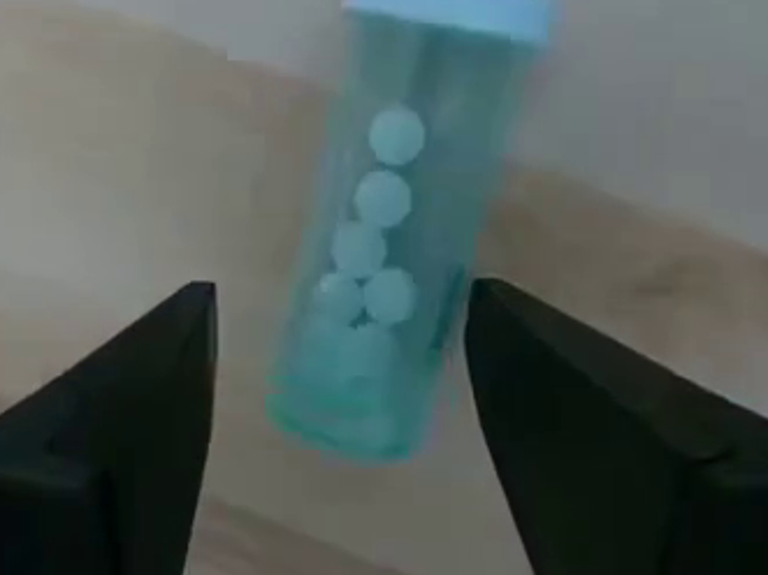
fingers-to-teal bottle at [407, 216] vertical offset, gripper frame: Up by 12 millimeters.
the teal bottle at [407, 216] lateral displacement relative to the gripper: Right by 9 millimeters.
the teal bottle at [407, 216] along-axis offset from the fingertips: 7 millimeters.
